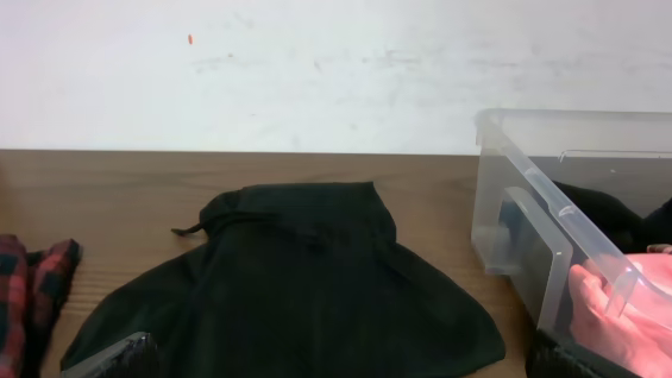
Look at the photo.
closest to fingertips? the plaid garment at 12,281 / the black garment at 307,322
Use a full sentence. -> Of the plaid garment at 12,281 and the black garment at 307,322, the fingers are closer to the black garment.
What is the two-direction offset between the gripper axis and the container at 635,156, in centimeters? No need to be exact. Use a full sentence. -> To center the container at 635,156 on the tool axis, the gripper moves 30 cm right and 4 cm down.
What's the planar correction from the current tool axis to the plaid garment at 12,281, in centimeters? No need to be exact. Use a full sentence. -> The sideways and vertical offset from the gripper's axis to the plaid garment at 12,281 is 24 cm left and 10 cm down.
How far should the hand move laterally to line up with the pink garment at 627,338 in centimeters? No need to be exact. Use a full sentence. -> The lateral move that lines the hand up with the pink garment at 627,338 is 15 cm right.
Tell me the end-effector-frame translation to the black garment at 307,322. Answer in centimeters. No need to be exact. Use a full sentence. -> The TCP reaches the black garment at 307,322 after a tool-frame translation of 2 cm left, 12 cm down and 15 cm forward.
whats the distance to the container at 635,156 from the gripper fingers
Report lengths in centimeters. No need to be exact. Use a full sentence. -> Distance from the claw tips to the container at 635,156 is estimated at 42 cm.
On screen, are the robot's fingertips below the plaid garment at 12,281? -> Yes.
